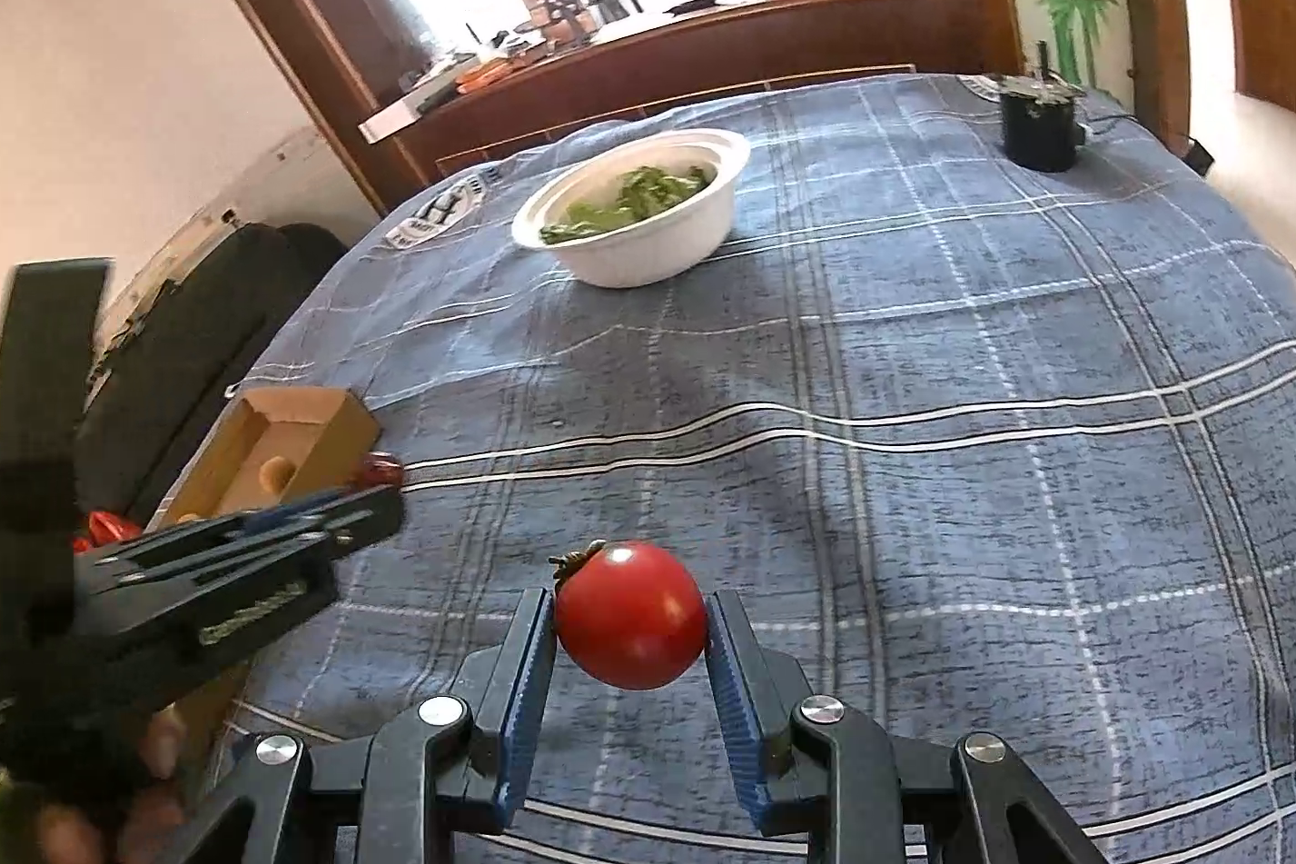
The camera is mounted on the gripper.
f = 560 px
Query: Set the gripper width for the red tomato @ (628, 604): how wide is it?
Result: 3 cm
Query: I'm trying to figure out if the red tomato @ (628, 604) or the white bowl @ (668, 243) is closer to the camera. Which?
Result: the red tomato
